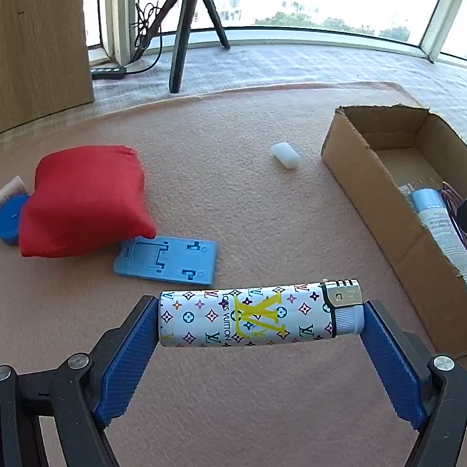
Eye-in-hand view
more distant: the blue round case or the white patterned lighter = the blue round case
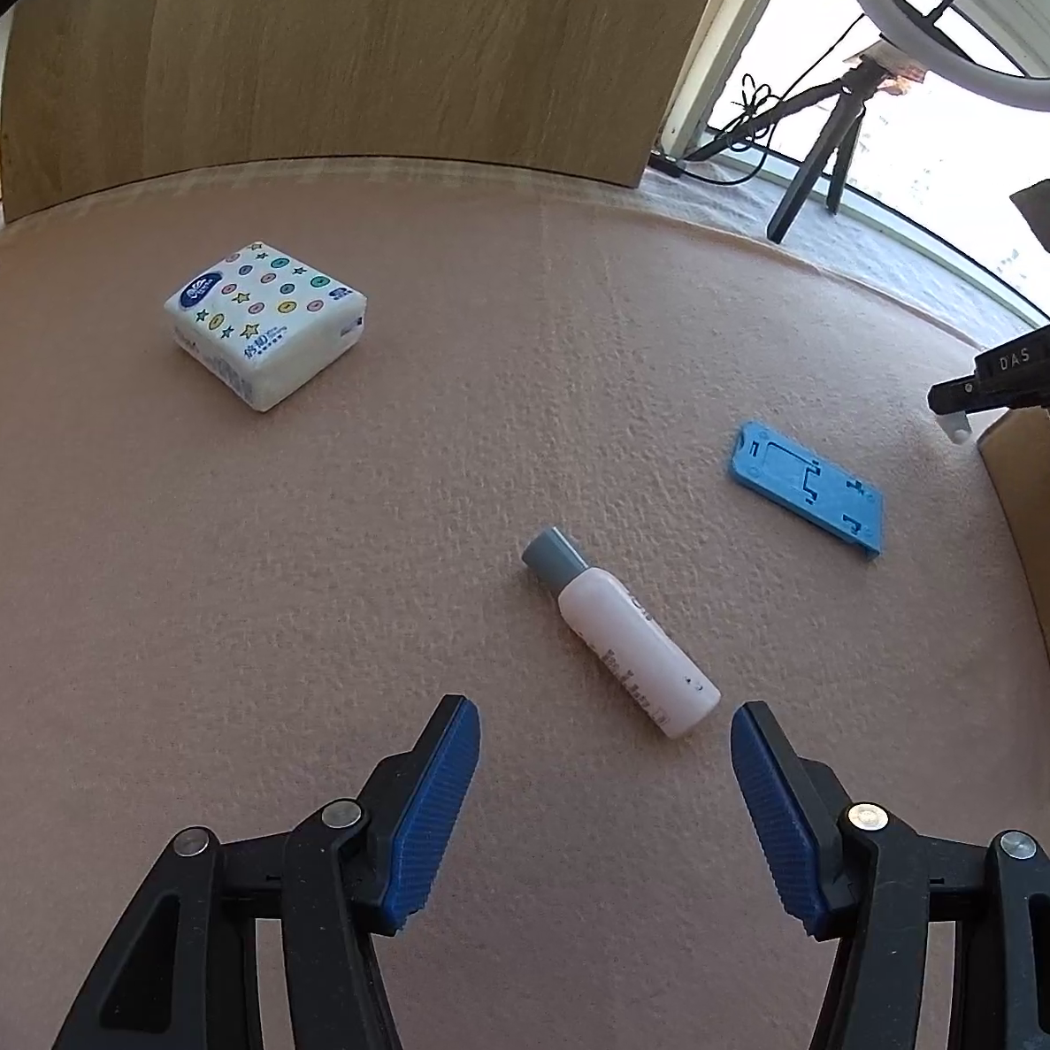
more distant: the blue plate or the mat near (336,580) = the blue plate
